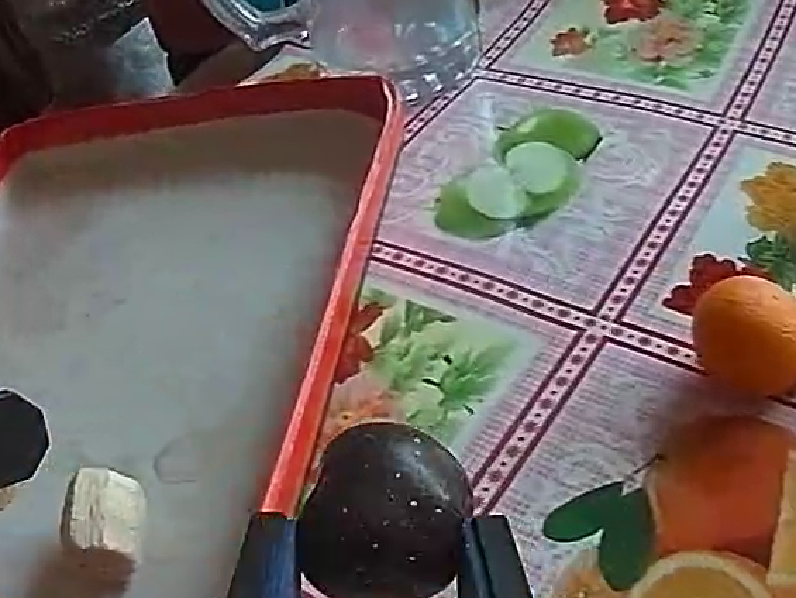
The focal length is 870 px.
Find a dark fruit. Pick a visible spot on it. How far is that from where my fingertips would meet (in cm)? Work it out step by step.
Where the fingertips would meet: pixel (378, 553), depth ≈ 12.9 cm
Dark fruit: pixel (388, 514), depth ≈ 11.8 cm
Ahead = object depth - fingertip depth = 11.8 - 12.9 = -1.1 cm
Right of the fingertips ≈ 0.1 cm
Down from the fingertips ≈ -0.9 cm
Distance = sqrt(ahead^2 + right^2 + down^2) = sqrt((-1.1)^2 + 0.1^2 + (-0.9)^2) = 1.4 cm
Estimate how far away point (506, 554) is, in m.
0.109
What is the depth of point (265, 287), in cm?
31.1
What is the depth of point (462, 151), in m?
0.348
